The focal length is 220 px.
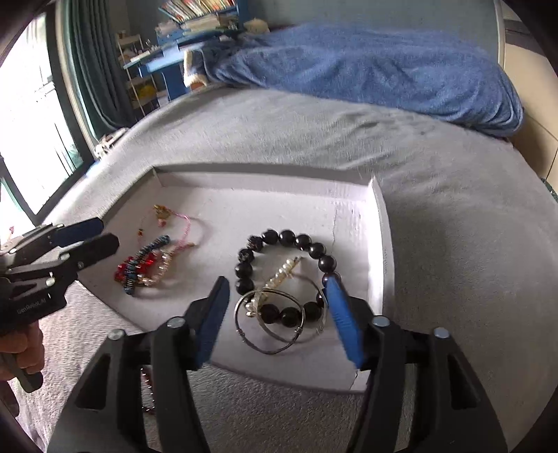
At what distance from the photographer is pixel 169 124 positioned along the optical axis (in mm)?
482

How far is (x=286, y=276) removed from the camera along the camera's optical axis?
0.534ft

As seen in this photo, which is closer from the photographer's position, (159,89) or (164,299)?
(164,299)

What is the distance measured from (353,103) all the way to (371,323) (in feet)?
2.20

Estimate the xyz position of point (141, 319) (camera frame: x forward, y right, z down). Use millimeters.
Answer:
(148, -118, 79)

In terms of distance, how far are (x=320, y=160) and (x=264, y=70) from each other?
0.62 m

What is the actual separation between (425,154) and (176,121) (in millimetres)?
601

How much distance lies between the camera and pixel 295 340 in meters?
0.13

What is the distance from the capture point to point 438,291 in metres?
0.14

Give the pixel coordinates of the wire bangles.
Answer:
(275, 322)

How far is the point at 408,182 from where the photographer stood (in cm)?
24.8

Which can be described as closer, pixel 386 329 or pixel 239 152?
pixel 386 329

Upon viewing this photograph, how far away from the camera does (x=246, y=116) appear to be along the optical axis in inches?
18.08

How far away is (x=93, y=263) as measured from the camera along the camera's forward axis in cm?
11.4

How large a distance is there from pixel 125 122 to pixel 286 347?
2.11 m

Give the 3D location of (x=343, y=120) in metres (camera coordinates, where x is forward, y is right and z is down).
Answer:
(0.395, 0.141, -0.227)

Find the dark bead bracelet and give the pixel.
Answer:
[279, 244]

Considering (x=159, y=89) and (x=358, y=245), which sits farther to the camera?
(x=159, y=89)

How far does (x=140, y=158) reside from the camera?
1.230ft
